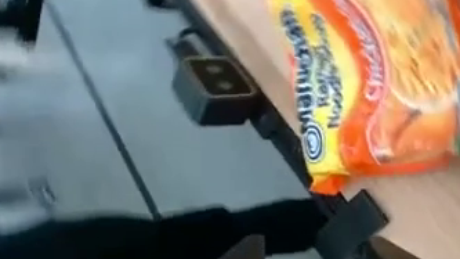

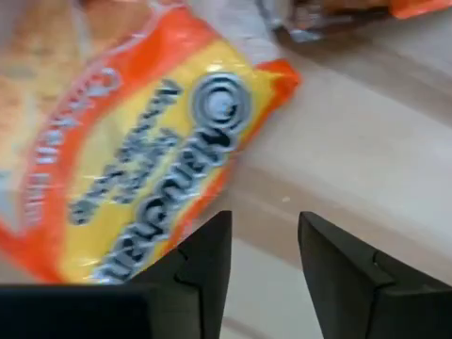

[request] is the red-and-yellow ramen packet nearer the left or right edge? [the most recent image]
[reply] left
